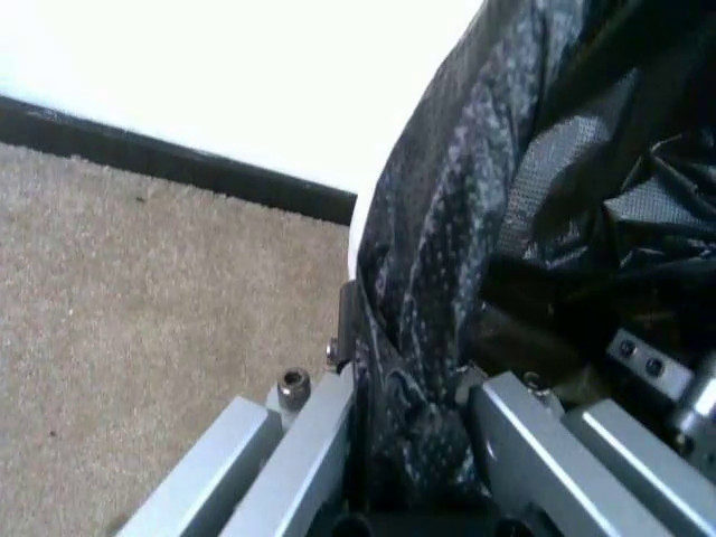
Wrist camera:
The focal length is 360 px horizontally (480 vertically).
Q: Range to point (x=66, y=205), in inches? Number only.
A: 16.4
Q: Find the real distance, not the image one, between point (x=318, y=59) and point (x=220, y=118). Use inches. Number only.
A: 5.2
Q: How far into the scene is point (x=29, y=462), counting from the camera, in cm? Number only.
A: 32.9
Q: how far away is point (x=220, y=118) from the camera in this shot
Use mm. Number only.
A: 424
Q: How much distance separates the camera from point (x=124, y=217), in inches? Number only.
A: 17.3
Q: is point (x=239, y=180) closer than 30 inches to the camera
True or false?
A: true
